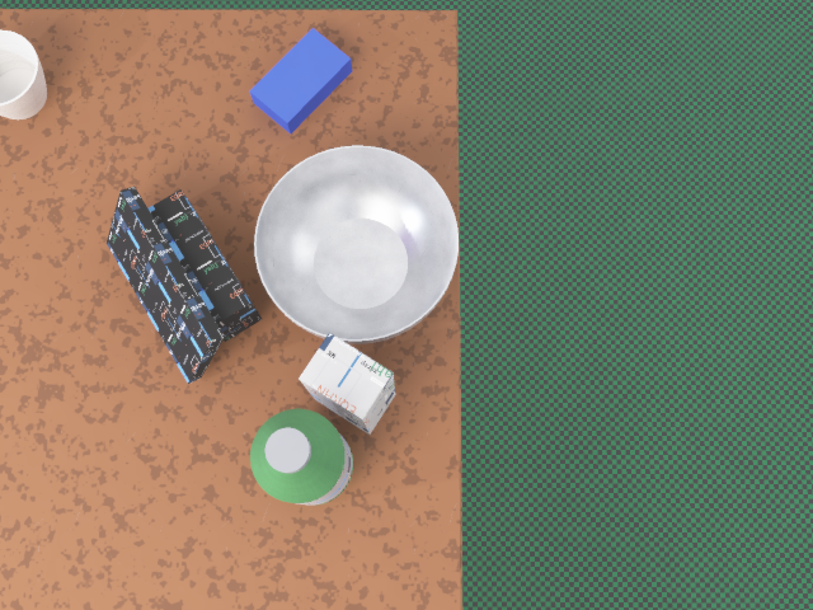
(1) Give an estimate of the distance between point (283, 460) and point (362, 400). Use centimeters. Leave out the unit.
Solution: 8.4
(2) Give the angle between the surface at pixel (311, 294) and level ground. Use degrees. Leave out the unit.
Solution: 35
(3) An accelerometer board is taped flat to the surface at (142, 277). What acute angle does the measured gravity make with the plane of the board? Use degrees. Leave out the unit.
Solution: 29
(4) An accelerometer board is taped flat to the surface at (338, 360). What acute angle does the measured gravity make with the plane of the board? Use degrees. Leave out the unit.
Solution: 90
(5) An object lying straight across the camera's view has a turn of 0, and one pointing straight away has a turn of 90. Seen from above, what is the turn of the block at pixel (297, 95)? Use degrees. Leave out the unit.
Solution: 49
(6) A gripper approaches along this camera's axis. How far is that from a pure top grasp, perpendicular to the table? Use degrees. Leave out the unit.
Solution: 13
